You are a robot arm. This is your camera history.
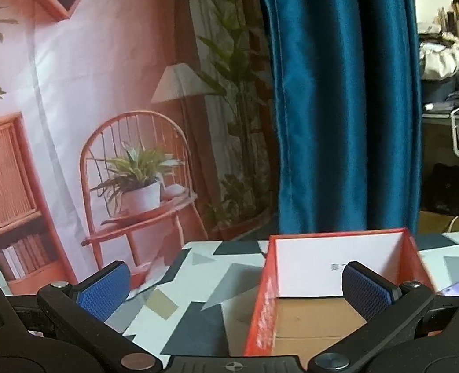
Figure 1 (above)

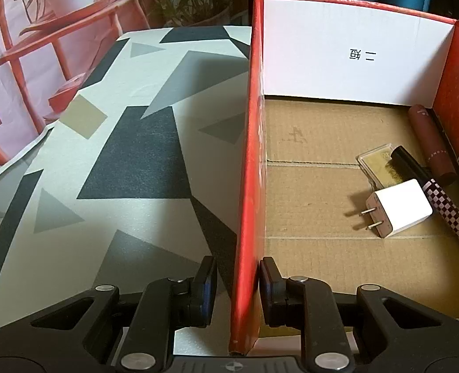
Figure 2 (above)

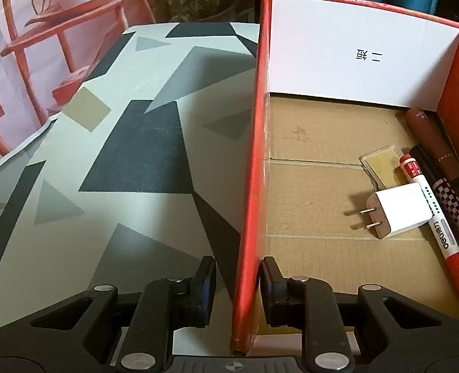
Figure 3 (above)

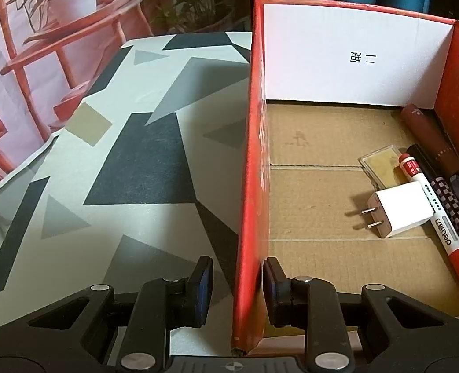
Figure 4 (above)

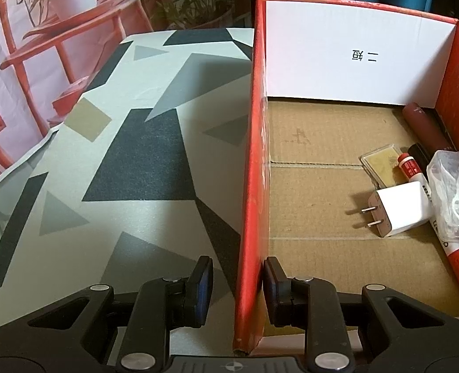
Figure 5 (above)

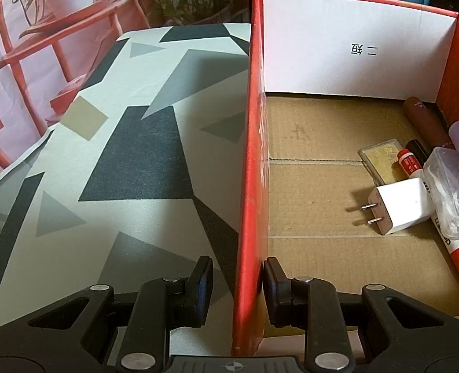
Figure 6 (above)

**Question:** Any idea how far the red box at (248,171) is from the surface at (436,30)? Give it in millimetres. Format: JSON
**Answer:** {"answer_mm": 299}

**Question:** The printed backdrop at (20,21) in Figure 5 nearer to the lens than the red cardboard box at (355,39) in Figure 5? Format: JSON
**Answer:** {"answer": false}

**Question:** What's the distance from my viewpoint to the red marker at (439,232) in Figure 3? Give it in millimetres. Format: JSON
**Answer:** {"answer_mm": 237}

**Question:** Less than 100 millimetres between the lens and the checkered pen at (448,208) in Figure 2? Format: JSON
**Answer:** {"answer": false}

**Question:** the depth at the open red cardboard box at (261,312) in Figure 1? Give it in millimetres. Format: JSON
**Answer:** {"answer_mm": 389}

